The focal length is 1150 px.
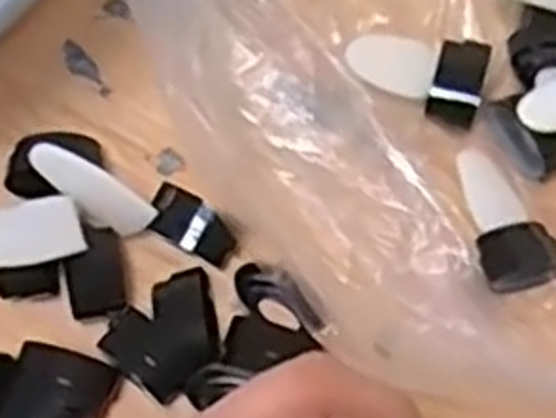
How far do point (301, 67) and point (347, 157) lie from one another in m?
0.037

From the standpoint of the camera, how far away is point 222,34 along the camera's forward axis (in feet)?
1.338

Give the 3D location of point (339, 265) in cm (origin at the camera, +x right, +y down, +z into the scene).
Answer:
(2.1, 2.0, 39.5)

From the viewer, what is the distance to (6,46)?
442mm

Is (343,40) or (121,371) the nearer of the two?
(121,371)

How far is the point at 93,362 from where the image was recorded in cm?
38.1

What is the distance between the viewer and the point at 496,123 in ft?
1.389

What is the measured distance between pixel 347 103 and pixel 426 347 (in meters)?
0.092

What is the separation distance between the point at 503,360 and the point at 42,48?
0.686 ft

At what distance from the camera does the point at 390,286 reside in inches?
15.27

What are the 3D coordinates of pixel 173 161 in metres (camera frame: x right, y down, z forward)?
(-0.038, -0.017, 0.421)

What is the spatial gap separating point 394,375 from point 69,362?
0.358 ft

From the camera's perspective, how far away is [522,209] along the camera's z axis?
0.400 meters

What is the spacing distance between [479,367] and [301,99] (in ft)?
0.370

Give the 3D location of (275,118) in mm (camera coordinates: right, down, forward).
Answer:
(-1, -32, 413)

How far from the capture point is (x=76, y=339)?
1.256ft

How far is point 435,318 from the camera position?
1.247ft

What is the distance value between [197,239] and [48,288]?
55mm

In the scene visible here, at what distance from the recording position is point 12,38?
44.4cm
